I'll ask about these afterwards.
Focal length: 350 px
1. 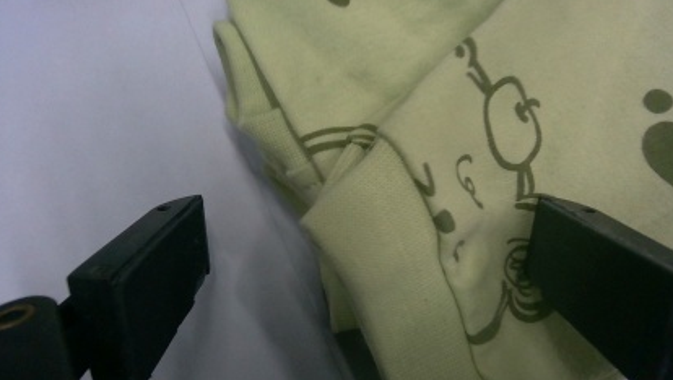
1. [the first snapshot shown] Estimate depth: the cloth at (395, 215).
7.0 cm.
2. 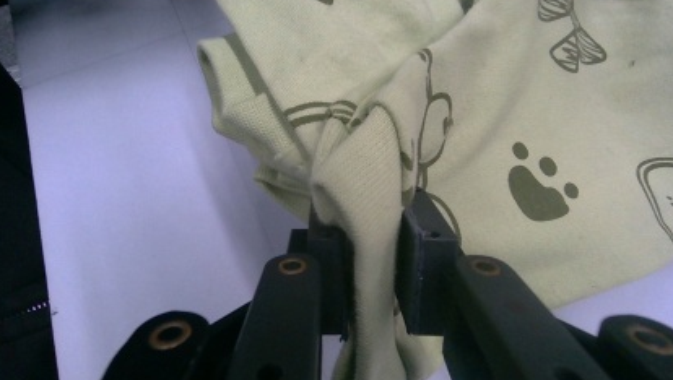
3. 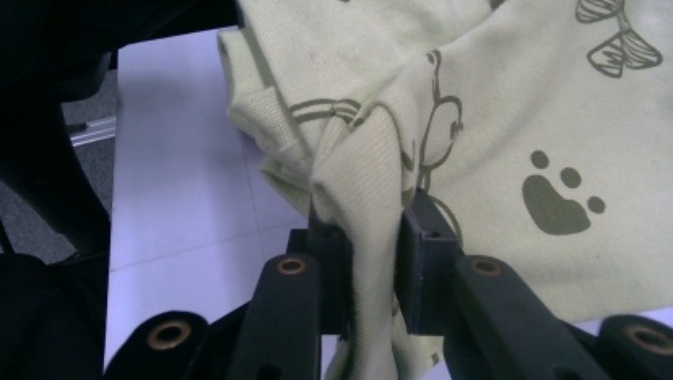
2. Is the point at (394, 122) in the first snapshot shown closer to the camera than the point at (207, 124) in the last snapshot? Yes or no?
Yes.
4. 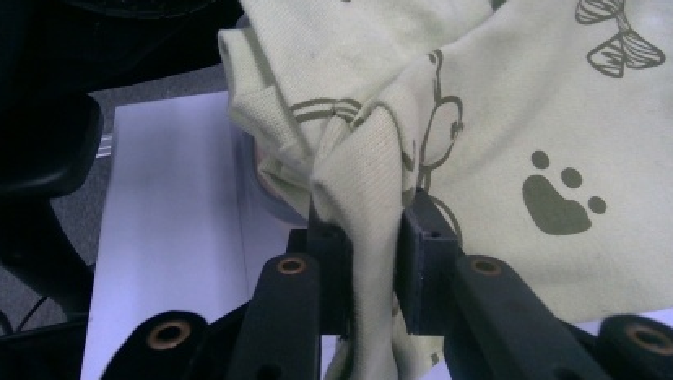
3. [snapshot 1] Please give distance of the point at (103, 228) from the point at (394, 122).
10.0 cm.
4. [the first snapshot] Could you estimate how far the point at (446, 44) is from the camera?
8.8 cm.
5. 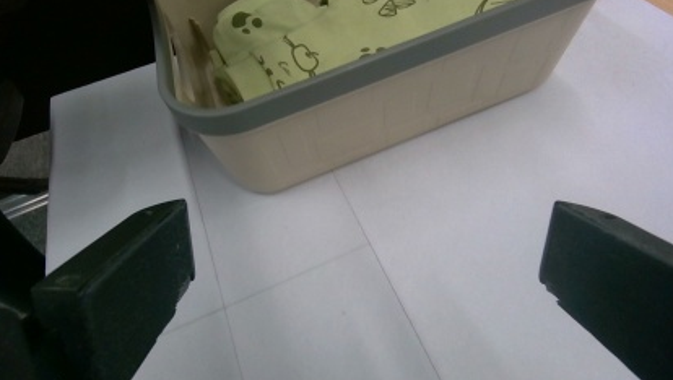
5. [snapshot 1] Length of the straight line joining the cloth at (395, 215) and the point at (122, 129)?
10.3 cm.
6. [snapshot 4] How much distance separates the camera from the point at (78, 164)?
22.6 cm.
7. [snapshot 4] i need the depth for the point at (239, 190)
28.4 cm.
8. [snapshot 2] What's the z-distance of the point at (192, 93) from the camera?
21.6 cm.
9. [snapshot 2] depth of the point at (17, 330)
16.6 cm.
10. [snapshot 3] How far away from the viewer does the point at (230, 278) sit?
23.8 cm.
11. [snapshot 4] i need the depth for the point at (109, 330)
22.9 cm.
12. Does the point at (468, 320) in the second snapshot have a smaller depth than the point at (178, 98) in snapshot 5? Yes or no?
Yes.
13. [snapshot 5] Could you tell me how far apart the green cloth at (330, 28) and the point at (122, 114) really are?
18.8 cm.
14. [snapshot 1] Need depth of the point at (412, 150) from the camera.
7.1 cm.
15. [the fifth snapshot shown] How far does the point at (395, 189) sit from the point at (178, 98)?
13.6 cm.
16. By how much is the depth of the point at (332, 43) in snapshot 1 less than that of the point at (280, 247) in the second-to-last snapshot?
17.2 cm.
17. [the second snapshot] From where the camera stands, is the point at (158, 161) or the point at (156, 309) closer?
The point at (156, 309).
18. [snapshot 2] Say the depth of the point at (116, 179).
19.5 cm.
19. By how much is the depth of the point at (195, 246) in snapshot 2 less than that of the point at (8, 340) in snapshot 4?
15.7 cm.
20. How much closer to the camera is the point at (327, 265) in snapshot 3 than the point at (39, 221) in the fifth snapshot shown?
95.2 cm.
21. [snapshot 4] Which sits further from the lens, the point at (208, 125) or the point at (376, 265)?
The point at (208, 125).
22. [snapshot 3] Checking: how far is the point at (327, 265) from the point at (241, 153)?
23.2 cm.
